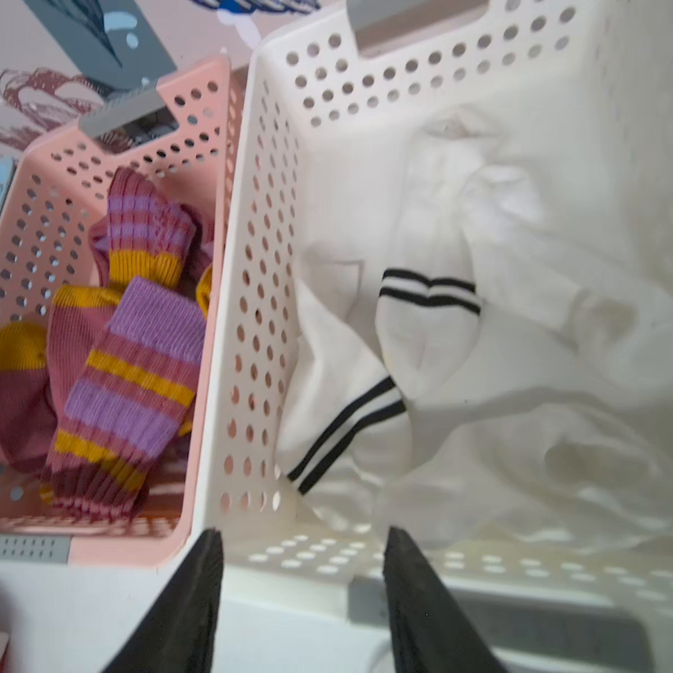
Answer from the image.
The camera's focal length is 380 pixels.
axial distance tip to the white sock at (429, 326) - 12.7 cm
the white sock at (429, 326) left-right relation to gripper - Right
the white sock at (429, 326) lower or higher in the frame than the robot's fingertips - Higher
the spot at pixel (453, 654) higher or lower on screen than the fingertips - Lower
